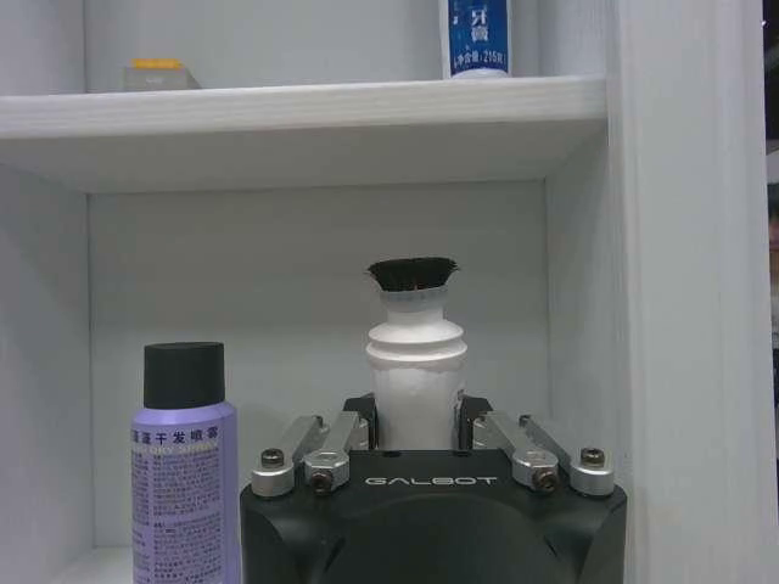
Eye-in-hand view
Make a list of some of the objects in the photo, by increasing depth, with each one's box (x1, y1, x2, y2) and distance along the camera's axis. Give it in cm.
purple spray bottle: [131, 343, 240, 584]; 19.9 cm
blue and white tube: [439, 0, 512, 79]; 22.8 cm
gray and yellow box: [124, 58, 201, 91]; 24.2 cm

